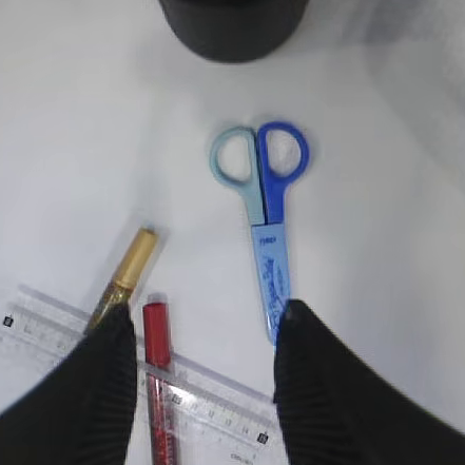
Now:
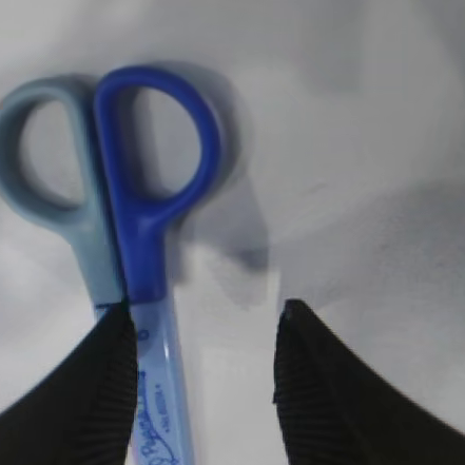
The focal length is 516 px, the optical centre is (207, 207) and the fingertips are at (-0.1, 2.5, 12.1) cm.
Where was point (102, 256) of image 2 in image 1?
[257, 202]
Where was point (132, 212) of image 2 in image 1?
[272, 180]
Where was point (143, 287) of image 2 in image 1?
[274, 216]
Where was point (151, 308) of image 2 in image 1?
[276, 226]
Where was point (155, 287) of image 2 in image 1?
[279, 217]
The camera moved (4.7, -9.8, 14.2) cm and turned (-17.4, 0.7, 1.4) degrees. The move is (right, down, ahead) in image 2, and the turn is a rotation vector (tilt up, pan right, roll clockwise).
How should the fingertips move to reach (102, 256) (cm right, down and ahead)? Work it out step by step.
Match in image 1: (257, 202)
Lens distortion: small
With the camera's turn undone = (257, 202) rotated by (17.4, -0.7, -1.4) degrees = (251, 39)
Parallax in y = 39 - 256 = -217 px
Pixels from centre = 39 - 207 = -168 px
Depth = (focal length * move down - pixels from centre * move ahead) / parallax = (516 * (-9.8) - (-168) * 14.2) / (-217) = (-5056.8 - (-2385.6)) / (-217) = -2671.2 / (-217) = 12.3 cm
Right of the camera = (x - centre x) * depth / focal length = (102 - 207) * 12.3 / 516 = -2.5 cm
Down from the camera = (y - centre y) * depth / focal length = (256 - 207) * 12.3 / 516 = 1.2 cm
From the fingertips = (right, down, depth) - fingertips = (-2.5, 1.2, 12.3) - (-0.1, 2.5, 12.1) = (-2.4, -1.3, 0.2) cm
Between the fingers? maybe
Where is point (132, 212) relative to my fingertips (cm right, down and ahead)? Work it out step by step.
Match in image 1: (272, 180)
Lens distortion: small
With the camera's turn undone = (272, 180) rotated by (17.4, -0.7, -1.4) degrees = (267, 14)
Parallax in y = 14 - 212 = -198 px
Pixels from centre = 14 - 207 = -193 px
Depth = (focal length * move down - pixels from centre * move ahead) / parallax = (516 * (-9.8) - (-193) * 14.2) / (-198) = (-5056.8 - (-2740.6)) / (-198) = -2316.2 / (-198) = 11.7 cm
Right of the camera = (x - centre x) * depth / focal length = (132 - 207) * 11.7 / 516 = -1.7 cm
Down from the camera = (y - centre y) * depth / focal length = (212 - 207) * 11.7 / 516 = 0.1 cm
From the fingertips = (right, down, depth) - fingertips = (-1.7, 0.1, 11.7) - (-0.1, 2.5, 12.1) = (-1.6, -2.4, -0.4) cm
Between the fingers? no
